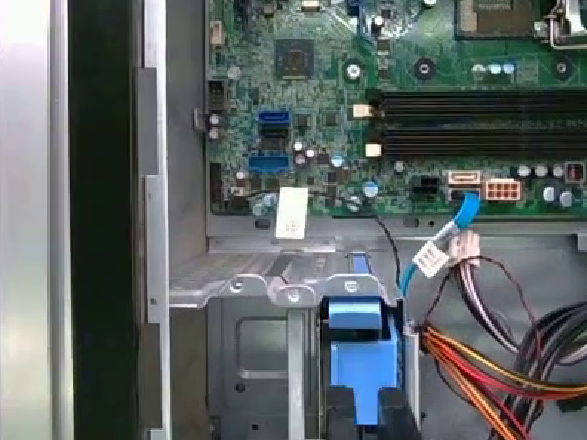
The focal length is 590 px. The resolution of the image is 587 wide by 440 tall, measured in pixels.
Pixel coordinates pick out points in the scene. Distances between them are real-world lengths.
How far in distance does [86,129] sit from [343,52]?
0.182 m

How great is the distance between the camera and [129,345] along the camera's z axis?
0.570ft

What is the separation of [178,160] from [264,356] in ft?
0.424

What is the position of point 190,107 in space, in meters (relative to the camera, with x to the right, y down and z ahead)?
(-0.053, -0.058, 0.302)

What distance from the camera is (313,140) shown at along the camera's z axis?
0.320m

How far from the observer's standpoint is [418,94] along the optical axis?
309 millimetres

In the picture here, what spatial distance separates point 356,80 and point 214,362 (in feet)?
0.590

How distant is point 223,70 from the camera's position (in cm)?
32.2

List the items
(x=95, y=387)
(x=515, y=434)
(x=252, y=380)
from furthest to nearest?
1. (x=252, y=380)
2. (x=515, y=434)
3. (x=95, y=387)

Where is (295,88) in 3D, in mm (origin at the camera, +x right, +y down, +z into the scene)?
(1, -73, 320)

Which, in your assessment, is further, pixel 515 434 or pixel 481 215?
pixel 481 215

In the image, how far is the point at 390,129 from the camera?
311 millimetres

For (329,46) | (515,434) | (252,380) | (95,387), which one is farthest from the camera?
(252,380)

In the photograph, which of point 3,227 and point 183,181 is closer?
point 183,181

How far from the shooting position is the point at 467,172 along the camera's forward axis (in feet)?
1.010

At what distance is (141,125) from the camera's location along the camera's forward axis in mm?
174

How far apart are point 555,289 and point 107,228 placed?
0.842 feet

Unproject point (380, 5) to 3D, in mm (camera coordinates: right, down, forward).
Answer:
(48, -118, 314)

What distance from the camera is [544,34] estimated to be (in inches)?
12.04

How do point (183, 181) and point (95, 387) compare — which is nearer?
point (95, 387)

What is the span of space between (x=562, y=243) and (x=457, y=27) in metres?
0.135

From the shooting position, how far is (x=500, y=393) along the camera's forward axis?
10.81 inches

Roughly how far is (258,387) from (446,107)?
19.1 cm
